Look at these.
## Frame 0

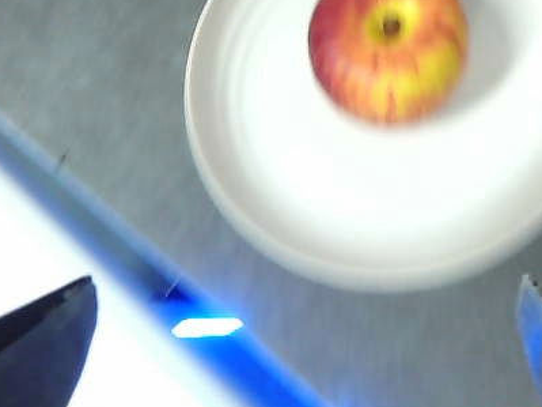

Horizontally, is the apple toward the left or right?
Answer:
Right
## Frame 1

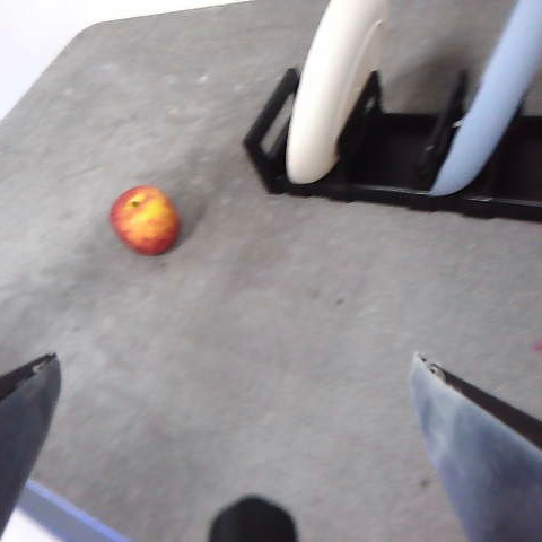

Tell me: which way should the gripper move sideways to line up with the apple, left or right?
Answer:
Left
